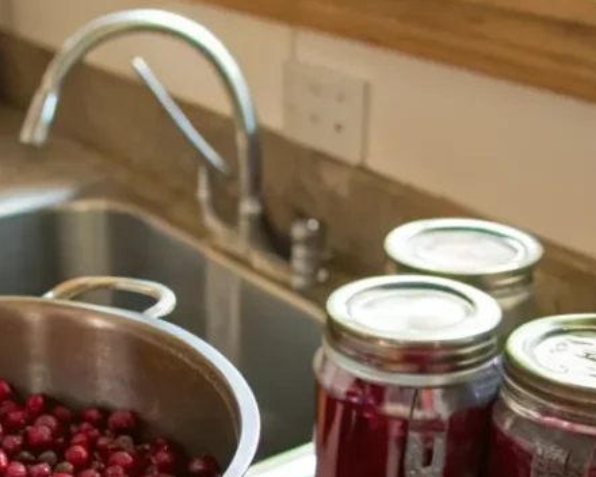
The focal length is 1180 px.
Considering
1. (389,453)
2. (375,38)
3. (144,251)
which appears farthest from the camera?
(144,251)

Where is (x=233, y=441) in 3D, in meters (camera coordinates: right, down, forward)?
(-0.04, 0.13, 0.72)

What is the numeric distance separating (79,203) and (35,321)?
67 cm

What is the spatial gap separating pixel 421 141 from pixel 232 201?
12.9 inches

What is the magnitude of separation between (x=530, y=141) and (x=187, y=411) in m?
0.42

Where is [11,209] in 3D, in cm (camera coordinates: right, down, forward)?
(-36, -4, 148)

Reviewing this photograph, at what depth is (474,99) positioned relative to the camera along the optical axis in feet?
3.61

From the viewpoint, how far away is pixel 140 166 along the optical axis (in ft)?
5.27

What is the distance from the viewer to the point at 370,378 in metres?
0.73

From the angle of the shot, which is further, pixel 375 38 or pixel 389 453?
pixel 375 38

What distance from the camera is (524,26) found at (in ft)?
3.30

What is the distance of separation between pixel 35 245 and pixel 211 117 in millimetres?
286

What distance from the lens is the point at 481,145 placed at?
3.62ft

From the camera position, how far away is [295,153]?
1.33 meters

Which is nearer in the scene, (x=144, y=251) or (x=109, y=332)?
(x=109, y=332)

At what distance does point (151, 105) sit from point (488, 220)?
588 mm

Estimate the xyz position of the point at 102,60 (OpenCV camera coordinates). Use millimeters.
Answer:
(-274, -249, 1656)

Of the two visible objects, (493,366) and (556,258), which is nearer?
(493,366)

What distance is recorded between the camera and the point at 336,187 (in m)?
1.28

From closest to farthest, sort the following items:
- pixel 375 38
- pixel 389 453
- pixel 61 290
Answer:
pixel 389 453 → pixel 61 290 → pixel 375 38

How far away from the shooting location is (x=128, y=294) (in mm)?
1423

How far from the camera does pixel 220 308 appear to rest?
4.42 ft

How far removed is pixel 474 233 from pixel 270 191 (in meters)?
0.48
